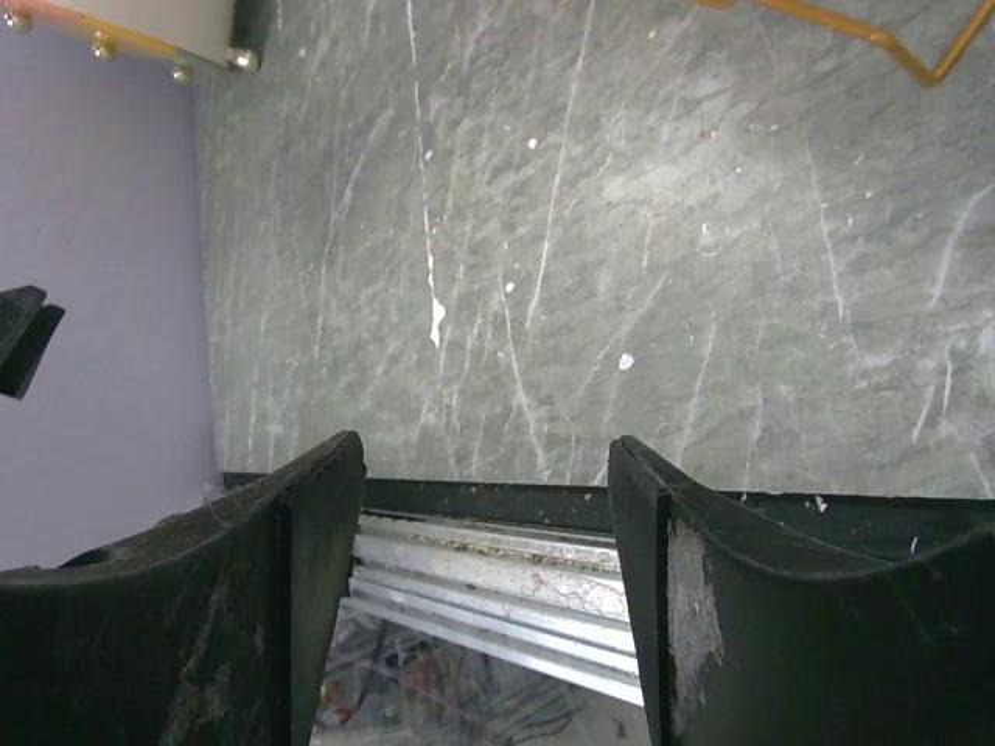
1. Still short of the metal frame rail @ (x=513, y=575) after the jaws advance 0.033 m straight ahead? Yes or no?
Yes.
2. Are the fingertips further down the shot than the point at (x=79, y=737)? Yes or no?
No.
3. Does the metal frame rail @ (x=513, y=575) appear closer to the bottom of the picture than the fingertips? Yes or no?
Yes.
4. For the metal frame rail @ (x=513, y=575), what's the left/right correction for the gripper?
Right: 0.006 m.
